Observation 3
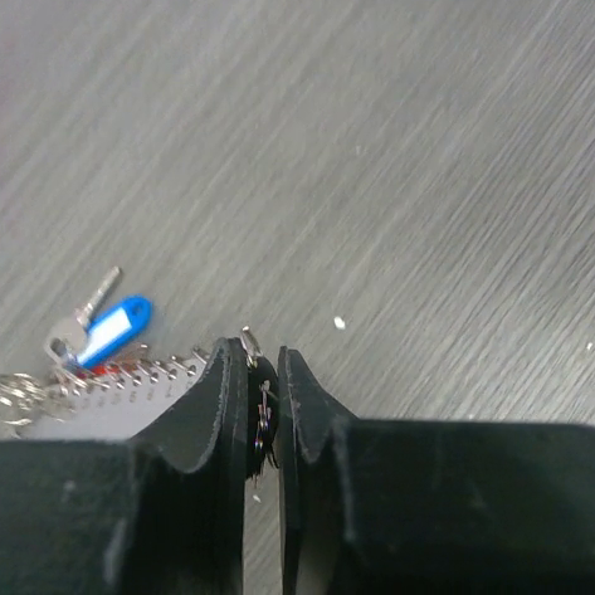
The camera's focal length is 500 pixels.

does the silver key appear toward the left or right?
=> left
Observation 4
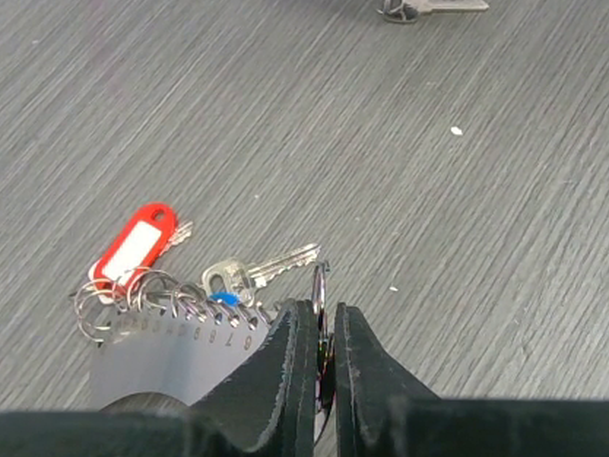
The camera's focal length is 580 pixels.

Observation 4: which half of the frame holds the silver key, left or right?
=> right
